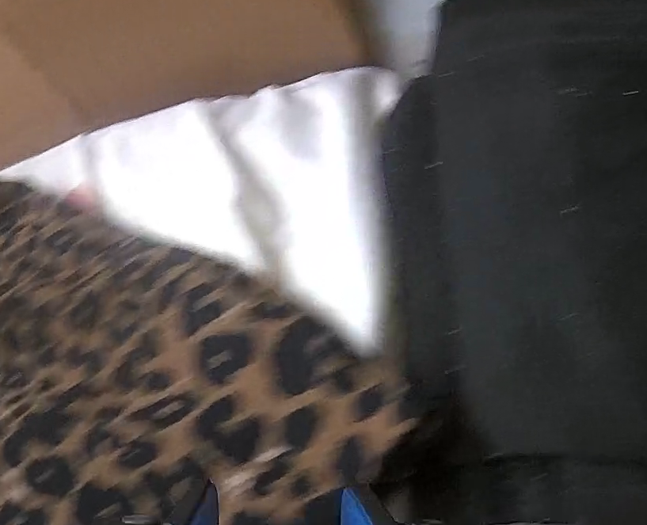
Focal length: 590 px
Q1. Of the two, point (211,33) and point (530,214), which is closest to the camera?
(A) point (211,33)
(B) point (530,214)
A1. (B)

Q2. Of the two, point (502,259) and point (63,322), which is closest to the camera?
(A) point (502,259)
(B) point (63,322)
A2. (A)

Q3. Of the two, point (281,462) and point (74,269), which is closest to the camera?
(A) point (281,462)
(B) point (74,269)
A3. (A)

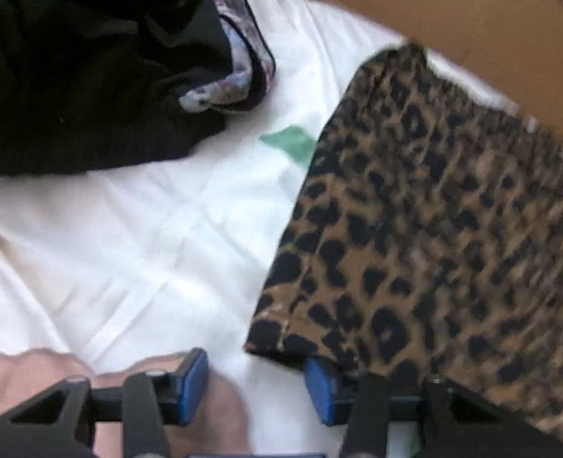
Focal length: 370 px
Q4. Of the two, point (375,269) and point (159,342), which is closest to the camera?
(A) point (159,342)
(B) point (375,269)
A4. (A)

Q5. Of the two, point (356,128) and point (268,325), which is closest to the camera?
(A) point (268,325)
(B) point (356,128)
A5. (A)

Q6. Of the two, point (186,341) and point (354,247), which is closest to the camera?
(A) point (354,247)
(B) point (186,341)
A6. (B)

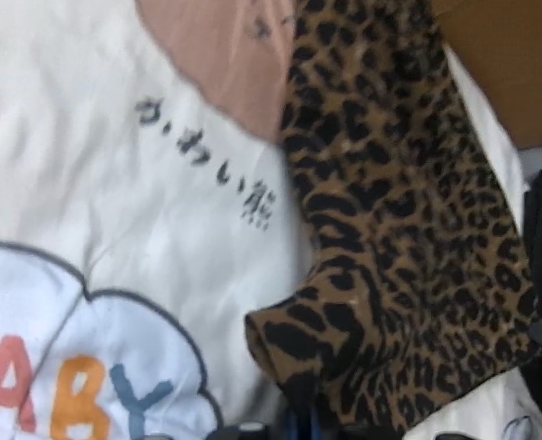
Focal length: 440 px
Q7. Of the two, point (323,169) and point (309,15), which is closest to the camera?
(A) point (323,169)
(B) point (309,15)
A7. (A)

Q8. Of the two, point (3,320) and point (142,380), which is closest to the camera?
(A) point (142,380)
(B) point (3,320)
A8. (B)

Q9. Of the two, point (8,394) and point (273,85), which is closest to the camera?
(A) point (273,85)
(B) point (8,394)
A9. (B)

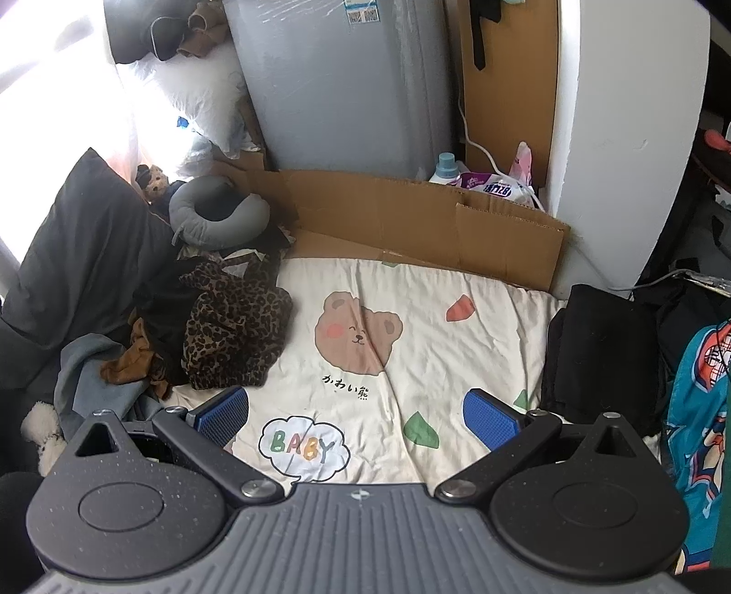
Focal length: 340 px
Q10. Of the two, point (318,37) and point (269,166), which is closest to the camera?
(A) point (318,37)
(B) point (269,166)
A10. (A)

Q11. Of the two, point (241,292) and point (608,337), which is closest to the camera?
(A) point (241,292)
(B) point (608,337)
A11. (B)

